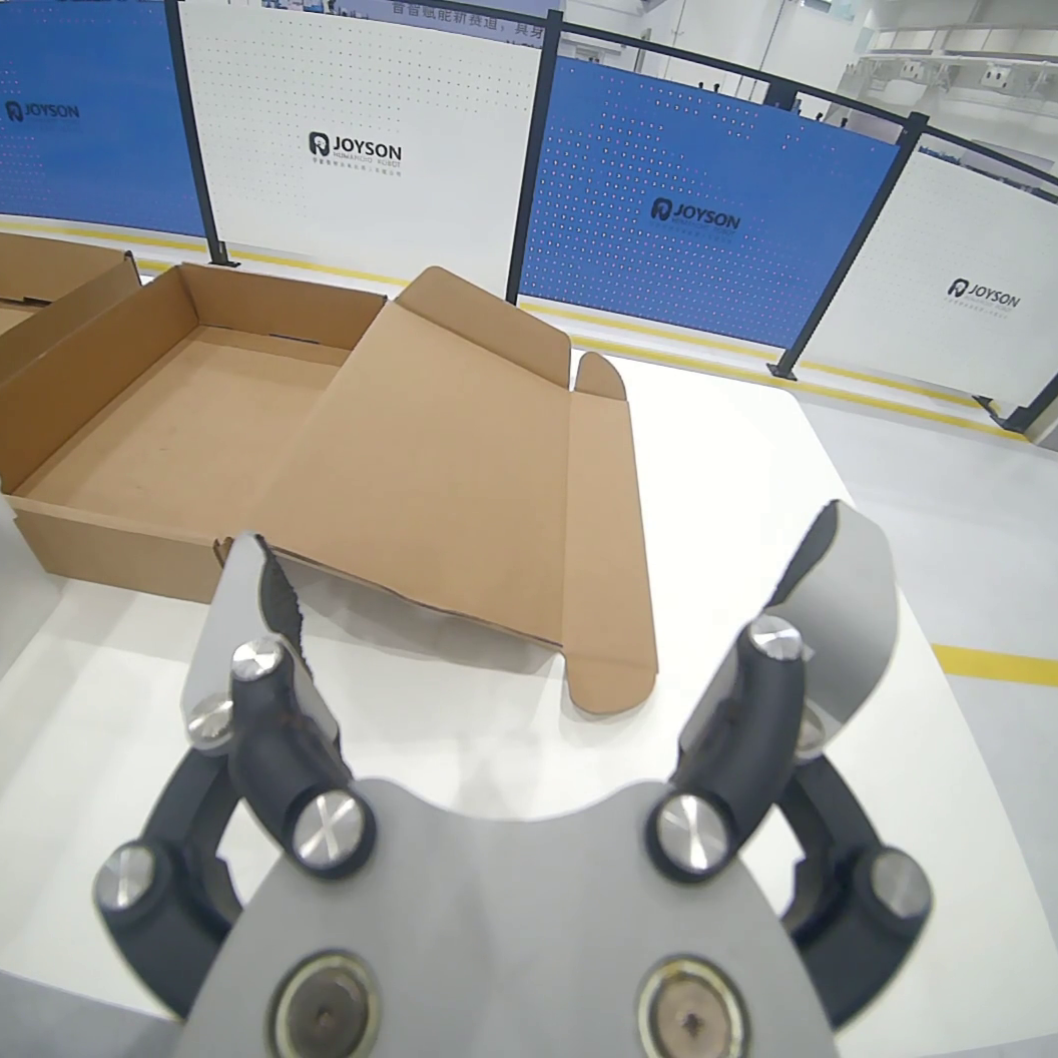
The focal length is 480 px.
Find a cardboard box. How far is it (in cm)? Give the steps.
Location: (415, 446)
Edge pixels: (29, 364), (640, 522)
Apparent size = sqrt((640 - 29)**2 + (522 - 364)**2) = 631 px
Actual size ~ 48.0 cm
Distance = focal length * actual size / apparent size = 480 * 48.0 / 631 = 36.5 cm
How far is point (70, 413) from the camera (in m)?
0.36
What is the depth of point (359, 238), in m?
2.25
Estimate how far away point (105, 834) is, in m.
0.21
